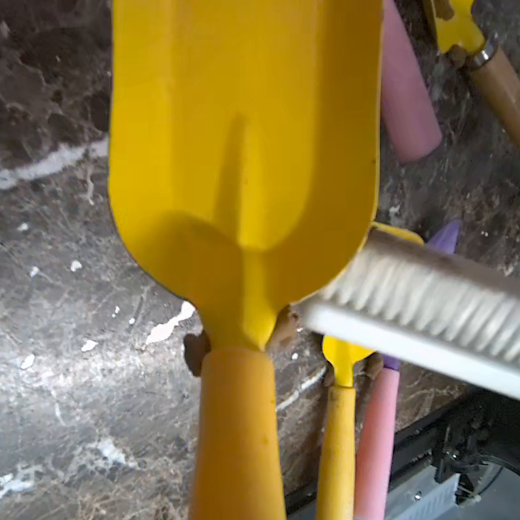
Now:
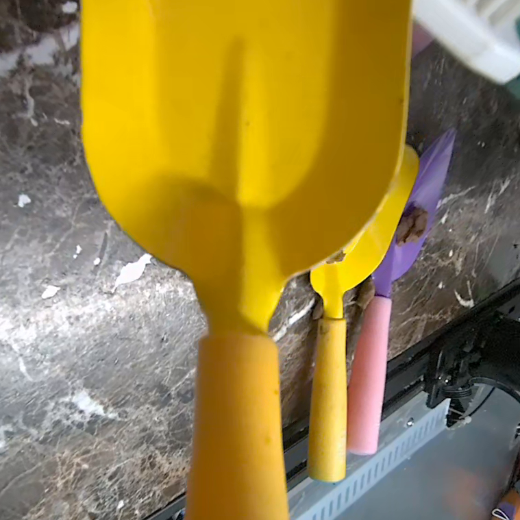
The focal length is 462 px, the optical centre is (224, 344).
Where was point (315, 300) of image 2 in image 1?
[326, 368]
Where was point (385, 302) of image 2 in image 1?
[393, 374]
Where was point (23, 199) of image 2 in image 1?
[75, 265]
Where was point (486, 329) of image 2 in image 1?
[492, 407]
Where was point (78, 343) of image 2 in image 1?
[108, 394]
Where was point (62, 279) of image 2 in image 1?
[100, 335]
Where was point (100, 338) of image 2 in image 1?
[128, 390]
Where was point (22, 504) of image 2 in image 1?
out of view
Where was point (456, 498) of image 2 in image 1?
out of view
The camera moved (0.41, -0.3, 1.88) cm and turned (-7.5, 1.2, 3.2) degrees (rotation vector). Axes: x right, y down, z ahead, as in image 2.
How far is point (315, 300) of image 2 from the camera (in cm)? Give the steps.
Match in image 1: (326, 368)
Lens distortion: small
With the camera's turn undone = (326, 368) rotated by (7.5, -1.2, -3.2) degrees = (316, 302)
Disparity in y = 302 - 300 = 2 px, too small to triangulate
Depth by eye ~ 29.6 cm
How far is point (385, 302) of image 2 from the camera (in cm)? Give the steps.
Match in image 1: (393, 374)
Lens distortion: small
With the camera's turn undone = (393, 374) rotated by (7.5, -1.2, -3.2) degrees = (382, 304)
Disparity in x = 382 - 385 = -3 px, too small to triangulate
Depth by eye ~ 32.0 cm
